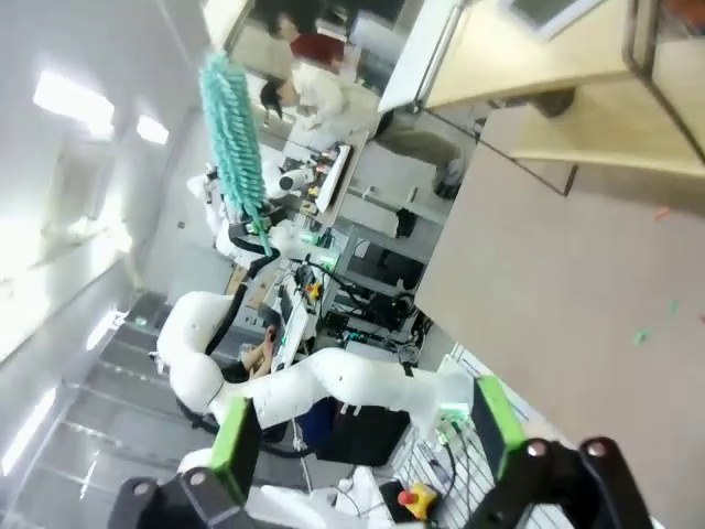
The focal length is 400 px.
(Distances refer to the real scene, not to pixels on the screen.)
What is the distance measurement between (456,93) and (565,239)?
357 millimetres

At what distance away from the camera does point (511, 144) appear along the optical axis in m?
0.887

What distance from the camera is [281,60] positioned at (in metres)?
5.239

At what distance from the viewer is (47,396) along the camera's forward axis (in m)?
2.681

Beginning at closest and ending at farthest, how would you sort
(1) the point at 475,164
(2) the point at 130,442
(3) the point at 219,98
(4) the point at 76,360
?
(3) the point at 219,98
(1) the point at 475,164
(2) the point at 130,442
(4) the point at 76,360

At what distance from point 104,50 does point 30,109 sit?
0.767 meters

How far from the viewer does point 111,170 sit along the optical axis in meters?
2.912

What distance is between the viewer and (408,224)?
3.035 meters

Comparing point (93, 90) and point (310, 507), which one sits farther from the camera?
point (93, 90)

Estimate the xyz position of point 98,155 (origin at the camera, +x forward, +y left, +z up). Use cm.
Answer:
(253.2, 196.5, 89.9)

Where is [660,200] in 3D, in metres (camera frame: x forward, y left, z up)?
(0.479, -0.481, 0.113)

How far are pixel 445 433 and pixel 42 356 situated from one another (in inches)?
126.12

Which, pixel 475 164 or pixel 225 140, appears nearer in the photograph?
pixel 225 140

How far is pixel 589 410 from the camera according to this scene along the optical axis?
50.5cm

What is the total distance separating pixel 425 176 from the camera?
3.159m

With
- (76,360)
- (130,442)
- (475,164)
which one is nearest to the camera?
(475,164)

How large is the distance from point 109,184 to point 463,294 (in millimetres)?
3337

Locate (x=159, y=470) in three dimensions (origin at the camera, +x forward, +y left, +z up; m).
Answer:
(2.932, 1.725, -1.762)

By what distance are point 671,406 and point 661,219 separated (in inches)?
10.92

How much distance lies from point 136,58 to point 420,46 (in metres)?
2.194

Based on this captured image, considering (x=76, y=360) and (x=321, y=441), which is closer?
(x=321, y=441)

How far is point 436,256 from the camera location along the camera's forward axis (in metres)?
1.079

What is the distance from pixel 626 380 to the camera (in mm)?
462
